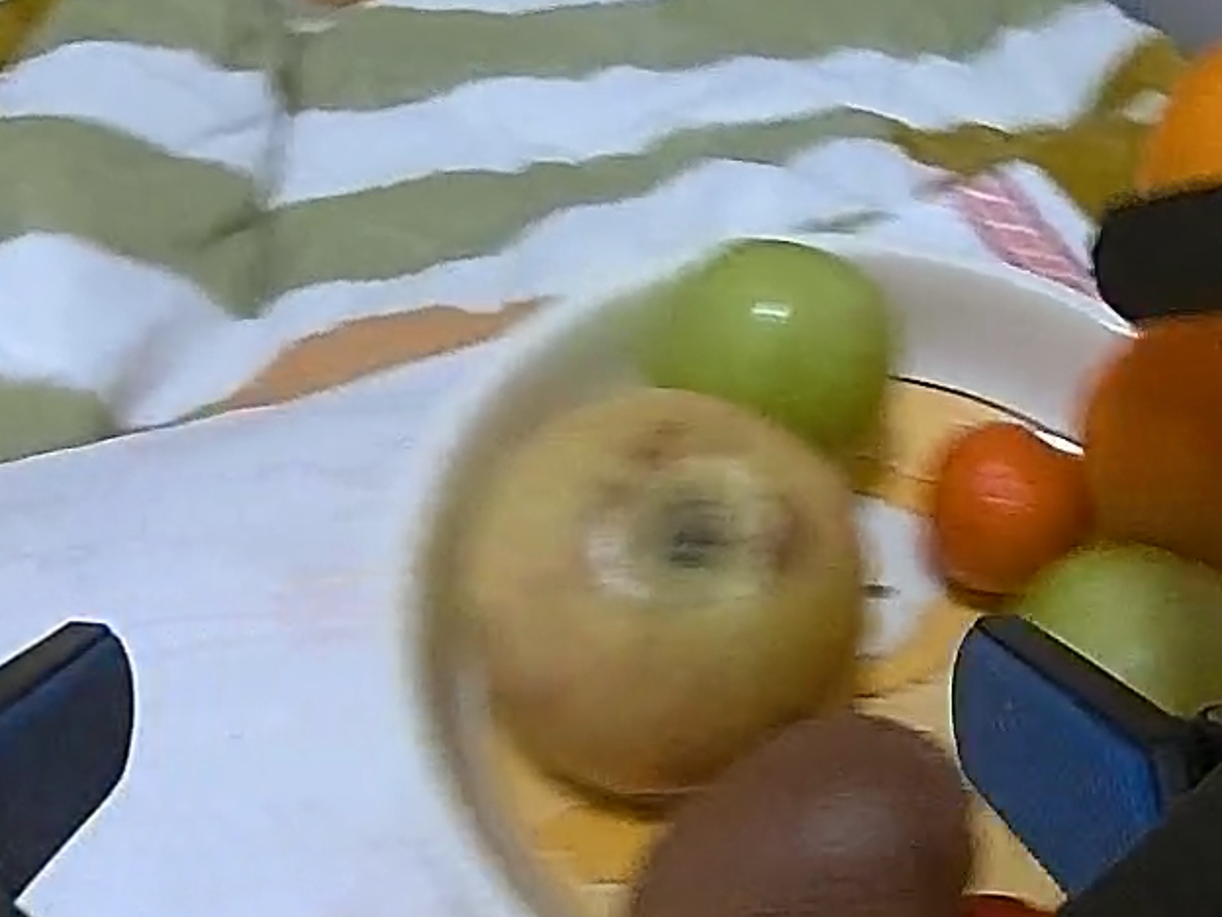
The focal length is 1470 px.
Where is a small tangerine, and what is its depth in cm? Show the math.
Location: (1011, 504)
Opposite edges: (933, 564), (1062, 452)
Size in the image = √((1062 - 933)² + (564 - 452)²) = 171 px
True size ≈ 3.5 cm
Distance = focal length × true size / size in the image = 1470 × 3.5 / 171 = 30.1 cm
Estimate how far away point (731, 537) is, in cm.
23.3
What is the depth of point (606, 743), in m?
0.236
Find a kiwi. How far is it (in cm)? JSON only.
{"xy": [796, 876], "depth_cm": 20.4}
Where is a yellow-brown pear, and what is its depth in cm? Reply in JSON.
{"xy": [658, 592], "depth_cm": 22.9}
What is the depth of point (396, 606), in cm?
25.2
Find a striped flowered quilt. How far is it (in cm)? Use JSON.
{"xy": [149, 44], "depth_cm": 66.3}
